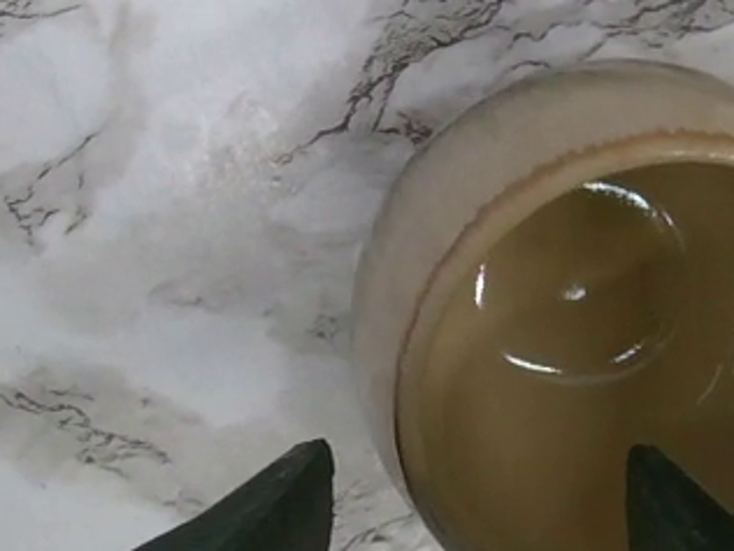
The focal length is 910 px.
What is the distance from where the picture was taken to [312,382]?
0.23 m

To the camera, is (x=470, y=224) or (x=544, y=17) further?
(x=544, y=17)

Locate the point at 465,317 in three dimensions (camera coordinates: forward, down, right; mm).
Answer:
(215, 10, 24)

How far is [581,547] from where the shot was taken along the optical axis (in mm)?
163

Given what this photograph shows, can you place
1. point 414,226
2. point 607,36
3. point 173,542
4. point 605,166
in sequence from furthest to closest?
point 607,36 → point 414,226 → point 605,166 → point 173,542

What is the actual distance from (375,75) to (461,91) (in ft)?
0.07

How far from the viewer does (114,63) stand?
0.719 ft

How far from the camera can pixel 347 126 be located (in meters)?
0.22

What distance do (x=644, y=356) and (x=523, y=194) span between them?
0.337 ft

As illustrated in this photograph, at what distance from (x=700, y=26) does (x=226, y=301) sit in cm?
13.1

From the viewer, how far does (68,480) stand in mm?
246

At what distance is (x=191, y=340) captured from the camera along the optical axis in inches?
9.23

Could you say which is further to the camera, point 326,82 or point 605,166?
point 326,82

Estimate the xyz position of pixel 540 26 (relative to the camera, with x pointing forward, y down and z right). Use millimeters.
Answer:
(210, -57, 40)

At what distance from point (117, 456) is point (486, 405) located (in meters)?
0.10

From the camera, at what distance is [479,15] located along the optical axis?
0.692 ft

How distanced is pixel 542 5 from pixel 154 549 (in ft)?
0.51

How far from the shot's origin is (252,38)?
216mm

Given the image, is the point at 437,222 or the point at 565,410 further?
the point at 565,410

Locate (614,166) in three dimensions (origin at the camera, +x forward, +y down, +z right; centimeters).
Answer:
(12.9, -1.6, 3.6)

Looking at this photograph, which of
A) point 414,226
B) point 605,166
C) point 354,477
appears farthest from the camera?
point 354,477

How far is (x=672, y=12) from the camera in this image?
20.8 cm

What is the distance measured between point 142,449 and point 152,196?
2.58 inches
